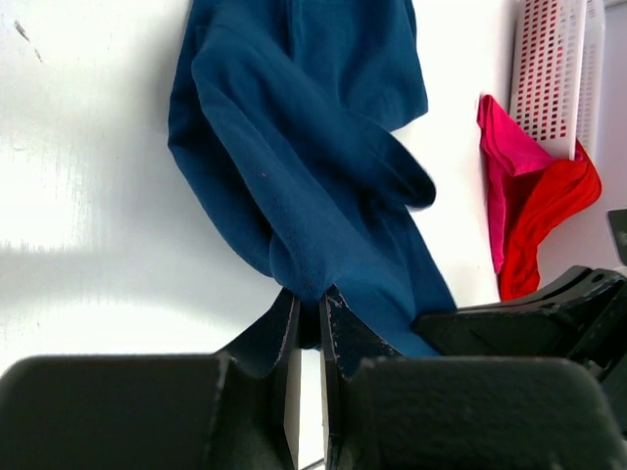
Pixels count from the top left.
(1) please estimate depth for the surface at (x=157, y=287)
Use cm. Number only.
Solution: 22.0
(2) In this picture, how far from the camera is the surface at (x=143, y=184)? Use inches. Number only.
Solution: 8.3
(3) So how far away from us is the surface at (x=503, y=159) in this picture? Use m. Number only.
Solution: 0.558
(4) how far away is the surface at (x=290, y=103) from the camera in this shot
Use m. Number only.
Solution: 0.256
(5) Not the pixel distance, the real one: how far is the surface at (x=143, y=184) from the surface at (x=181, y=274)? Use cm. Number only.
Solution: 5.7
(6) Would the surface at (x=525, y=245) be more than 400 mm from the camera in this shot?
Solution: Yes
